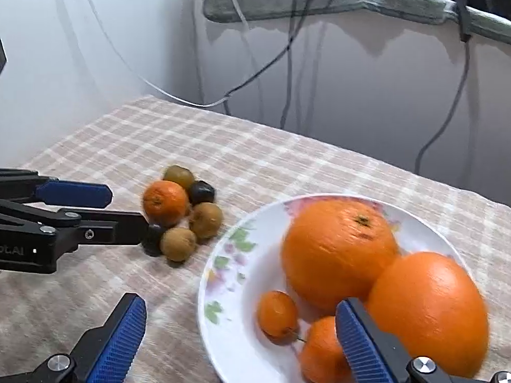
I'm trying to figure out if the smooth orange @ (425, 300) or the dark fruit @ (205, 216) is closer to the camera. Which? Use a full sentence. The smooth orange @ (425, 300) and the dark fruit @ (205, 216) differ in depth, and the closer of them is the smooth orange.
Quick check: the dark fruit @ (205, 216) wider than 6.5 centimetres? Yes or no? no
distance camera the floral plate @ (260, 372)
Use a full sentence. The distance from the camera to the floral plate @ (260, 372) is 149 millimetres.
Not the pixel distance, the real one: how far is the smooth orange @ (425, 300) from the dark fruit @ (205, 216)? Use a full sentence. The actual distance between the smooth orange @ (425, 300) and the dark fruit @ (205, 216) is close to 170 millimetres.
